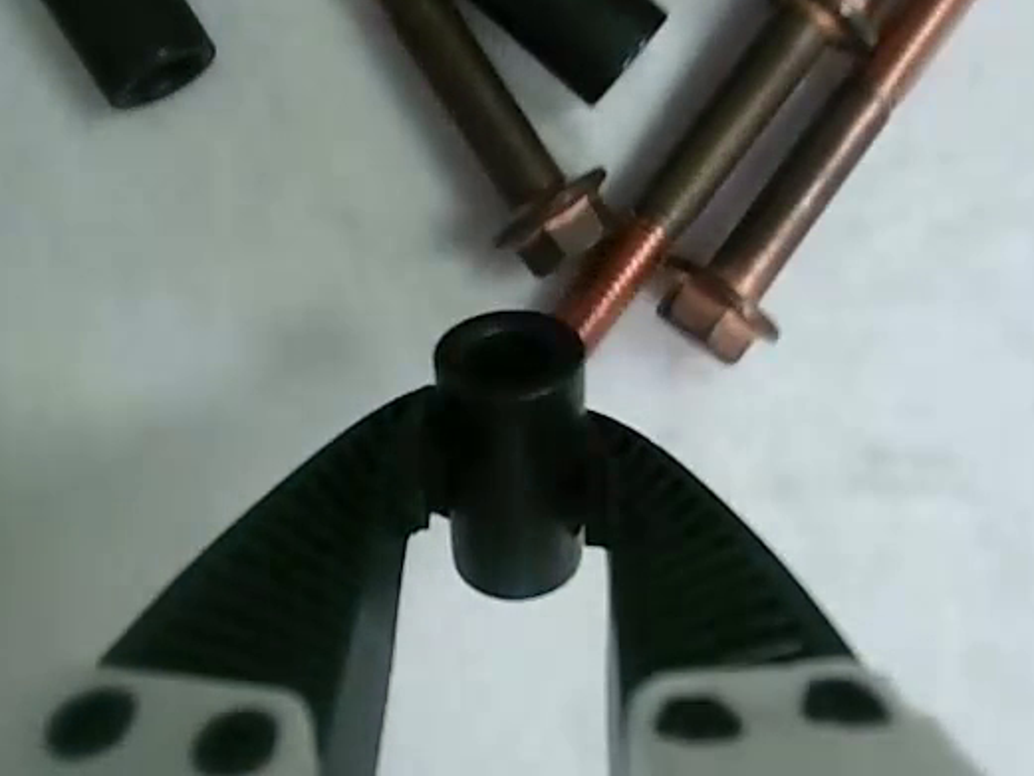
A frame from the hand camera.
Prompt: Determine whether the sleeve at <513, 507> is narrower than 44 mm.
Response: yes

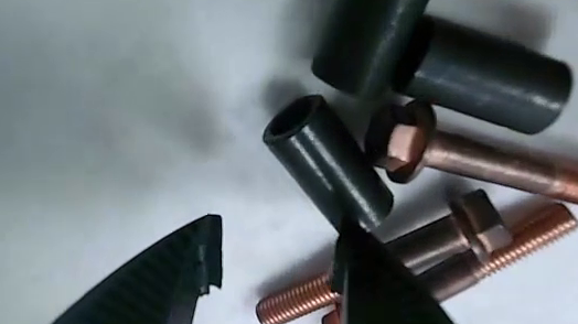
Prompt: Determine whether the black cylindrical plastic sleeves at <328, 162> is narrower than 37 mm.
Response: yes

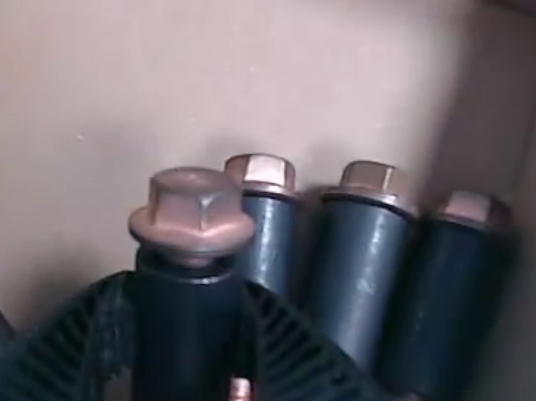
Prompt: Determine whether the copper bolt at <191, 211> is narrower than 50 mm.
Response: yes

